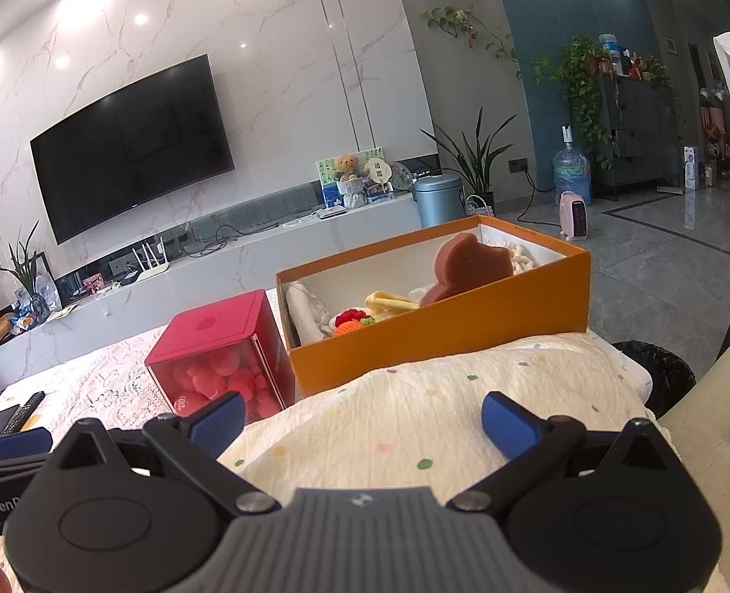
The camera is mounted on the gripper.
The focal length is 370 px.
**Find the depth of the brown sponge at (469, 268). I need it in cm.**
Approximately 33.4 centimetres

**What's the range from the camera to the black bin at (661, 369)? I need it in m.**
Approximately 0.511 metres

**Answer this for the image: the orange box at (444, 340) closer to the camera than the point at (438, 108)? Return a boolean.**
True

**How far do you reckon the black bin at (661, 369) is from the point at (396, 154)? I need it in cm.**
Approximately 186.3 centimetres

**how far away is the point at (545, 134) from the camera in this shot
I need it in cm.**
Approximately 221.5 centimetres

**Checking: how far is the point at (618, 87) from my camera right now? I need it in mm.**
Approximately 1872 millimetres

